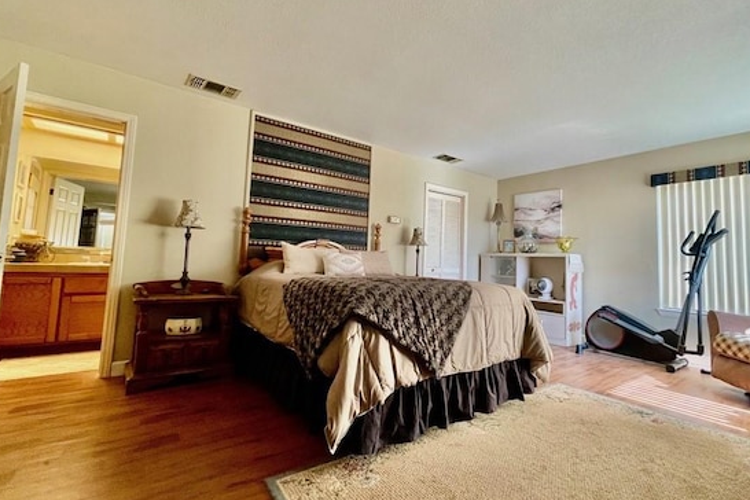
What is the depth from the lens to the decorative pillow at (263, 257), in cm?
356.1
